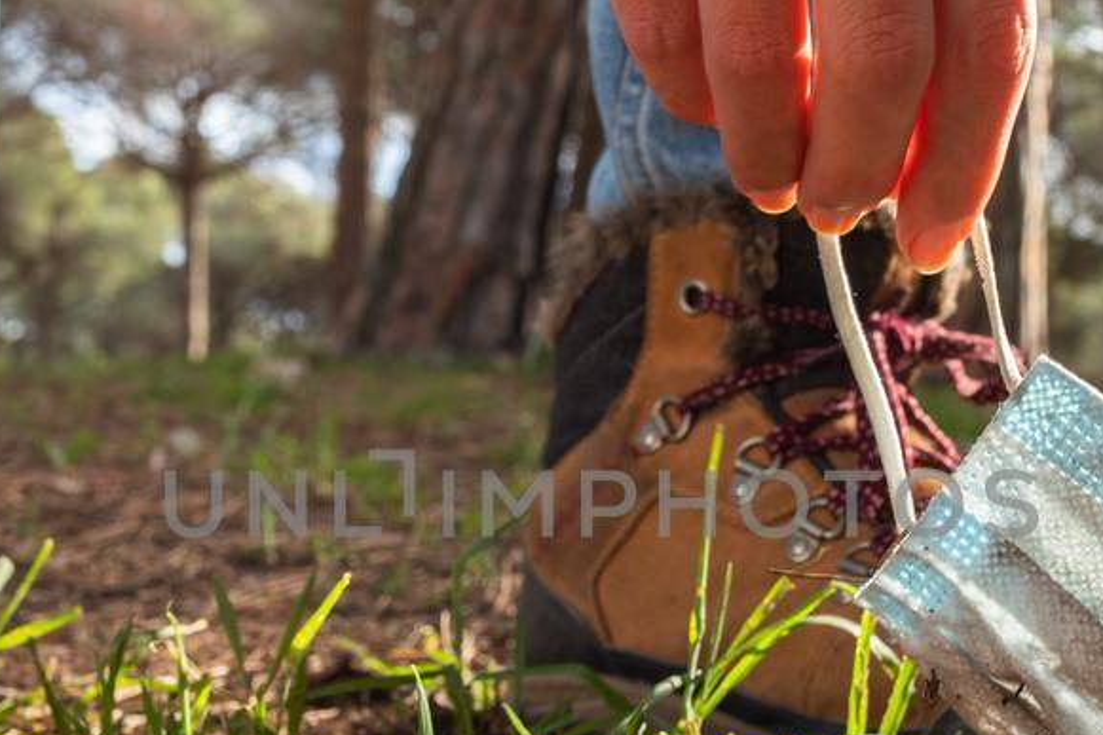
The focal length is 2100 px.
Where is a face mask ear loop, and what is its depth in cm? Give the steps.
Pixel: (868, 382)
Endpoints: (822, 236), (912, 525)
Apparent size = sqrt((912 - 822)**2 + (525 - 236)**2) = 303 px
Actual size ~ 5.2 cm
Distance from the camera = focal length * actual size / apparent size = 2100 * 5.2 / 303 = 36.0 cm
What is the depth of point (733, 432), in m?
0.496
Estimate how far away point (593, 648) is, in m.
0.510
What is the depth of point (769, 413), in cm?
49.6
